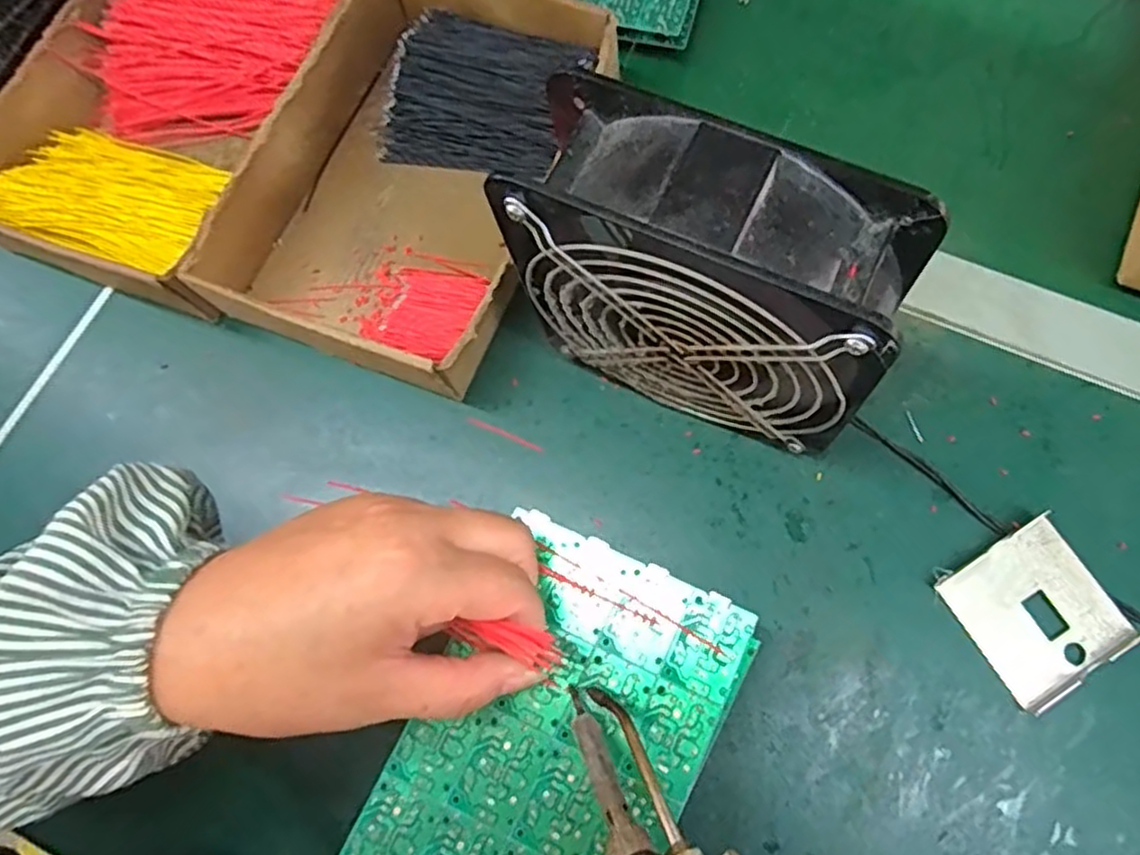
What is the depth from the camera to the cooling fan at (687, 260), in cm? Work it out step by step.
Opposite edges: (483, 189), (896, 336)
True span parallel to the image plane ≈ 18.7 cm
Span in the image = √((896 − 483)² + (336 − 189)²) = 438 px
Focal length ≈ 700 px
Depth = focal length × true span / span in the image = 700 × 18.7 / 438 = 29.9 cm
